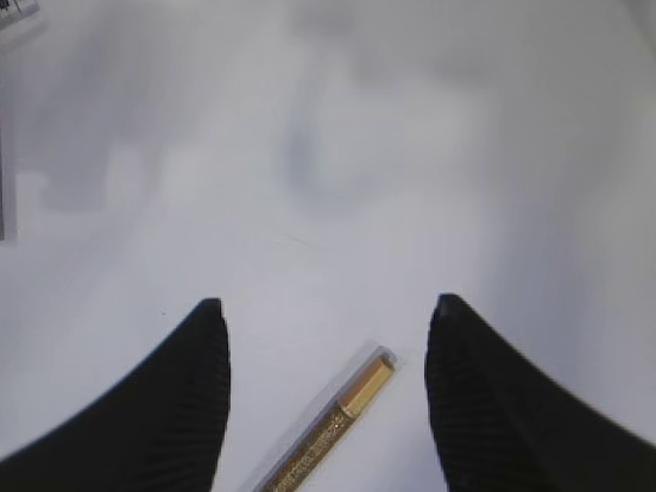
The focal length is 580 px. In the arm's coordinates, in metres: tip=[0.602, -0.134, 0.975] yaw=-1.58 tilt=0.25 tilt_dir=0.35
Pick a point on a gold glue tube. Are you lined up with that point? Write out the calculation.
Gold glue tube: at (295, 468)
Spot straight below the gripper: (349, 172)
Error right in the image ≈ -0.027 m
Error up in the image ≈ -0.155 m
Image right, in the arm's axes = (cos(yaw), sin(yaw)) = (cos(-1.58), sin(-1.58)) = (-0.009, -1.000)
Image up, in the arm's axes = (-sin(yaw), cos(yaw)) = (1.000, -0.009)
Move = error right · image right + error up · image up = -0.027 · (-0.009, -1.000) + (-0.155) · (1.000, -0.009) = (-0.155, 0.028) m
Target = tip + move = (0.602, -0.134) + (-0.155, 0.028) = (0.447, -0.106) m
Length of the move = √((-0.155)² + 0.028²) = 0.158 m
Lined up (within 0.02 m)? 0.158 ≥ 0.02, so no
